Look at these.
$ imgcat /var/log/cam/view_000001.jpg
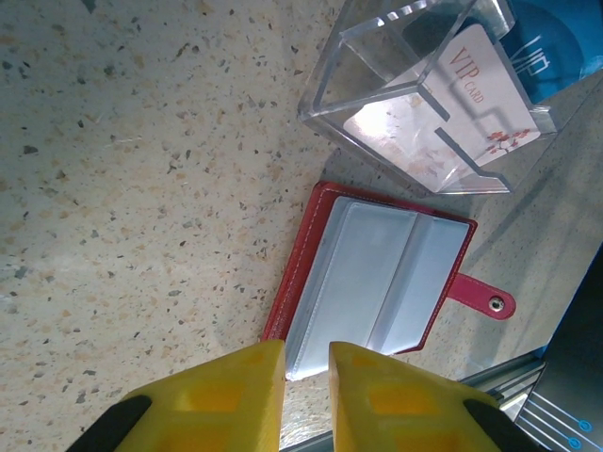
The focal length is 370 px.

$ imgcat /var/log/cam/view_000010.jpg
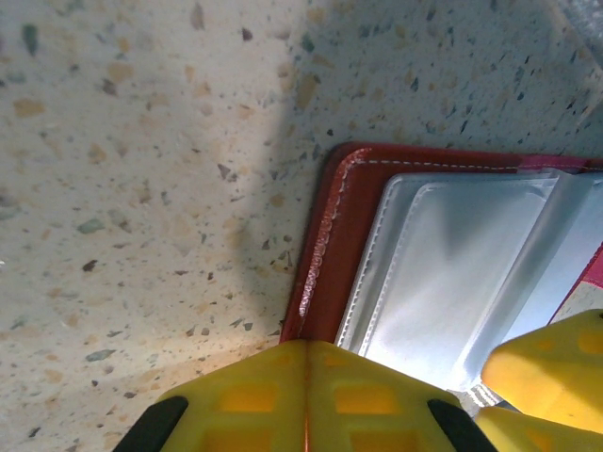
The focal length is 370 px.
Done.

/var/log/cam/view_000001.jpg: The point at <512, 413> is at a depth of 655 mm.
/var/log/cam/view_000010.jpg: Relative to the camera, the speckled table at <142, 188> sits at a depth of 55 mm.
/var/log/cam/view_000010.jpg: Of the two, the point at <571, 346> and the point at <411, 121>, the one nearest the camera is the point at <411, 121>.
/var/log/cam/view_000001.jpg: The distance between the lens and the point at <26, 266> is 102 mm.
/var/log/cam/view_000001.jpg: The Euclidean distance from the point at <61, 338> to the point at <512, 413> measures 771 mm.
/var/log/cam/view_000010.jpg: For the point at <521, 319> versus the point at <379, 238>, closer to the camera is the point at <379, 238>.
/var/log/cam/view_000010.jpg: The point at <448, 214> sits 89 mm from the camera.
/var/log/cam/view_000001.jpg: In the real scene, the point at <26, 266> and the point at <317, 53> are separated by 117 mm, point to point.
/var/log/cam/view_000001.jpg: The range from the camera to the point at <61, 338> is 116 mm.
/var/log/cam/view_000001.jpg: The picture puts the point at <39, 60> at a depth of 88 mm.
